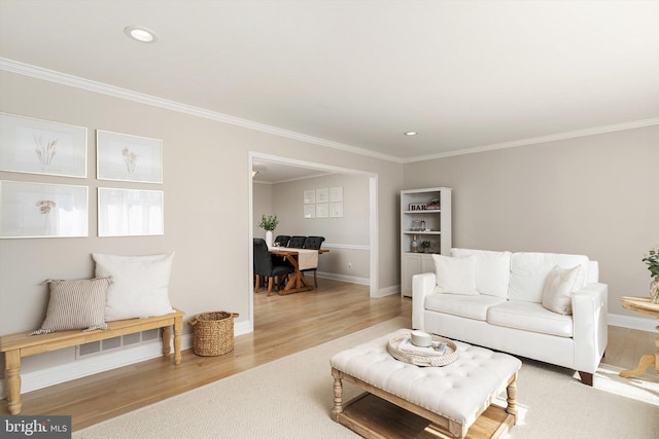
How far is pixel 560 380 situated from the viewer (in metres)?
2.68

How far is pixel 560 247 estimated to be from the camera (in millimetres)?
4512

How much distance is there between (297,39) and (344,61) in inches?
16.9

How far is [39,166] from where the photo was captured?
2611 mm

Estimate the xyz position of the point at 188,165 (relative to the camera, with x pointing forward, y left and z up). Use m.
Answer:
(3.44, 1.43, 0.55)

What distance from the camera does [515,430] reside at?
2.05 meters

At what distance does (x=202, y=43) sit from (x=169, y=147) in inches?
54.8

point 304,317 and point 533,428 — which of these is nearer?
point 533,428

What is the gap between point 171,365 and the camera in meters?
3.01

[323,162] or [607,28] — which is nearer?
[607,28]

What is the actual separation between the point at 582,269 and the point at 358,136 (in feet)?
9.42

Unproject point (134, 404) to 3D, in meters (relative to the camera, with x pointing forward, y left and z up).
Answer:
(2.35, 1.36, -1.29)

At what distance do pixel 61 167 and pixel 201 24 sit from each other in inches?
67.7

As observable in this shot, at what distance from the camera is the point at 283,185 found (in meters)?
9.02

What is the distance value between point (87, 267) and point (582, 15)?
391cm

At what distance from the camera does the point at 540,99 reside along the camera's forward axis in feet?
10.5

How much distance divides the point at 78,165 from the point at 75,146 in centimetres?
15

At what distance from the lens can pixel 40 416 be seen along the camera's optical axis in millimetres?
2199

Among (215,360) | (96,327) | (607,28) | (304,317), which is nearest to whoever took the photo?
(607,28)

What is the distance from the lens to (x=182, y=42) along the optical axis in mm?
2197

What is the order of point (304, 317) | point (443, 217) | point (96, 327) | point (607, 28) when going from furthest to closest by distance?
point (443, 217) → point (304, 317) → point (96, 327) → point (607, 28)

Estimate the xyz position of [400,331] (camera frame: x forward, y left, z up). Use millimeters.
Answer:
(2605, -543, -865)

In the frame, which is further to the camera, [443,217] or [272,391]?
[443,217]
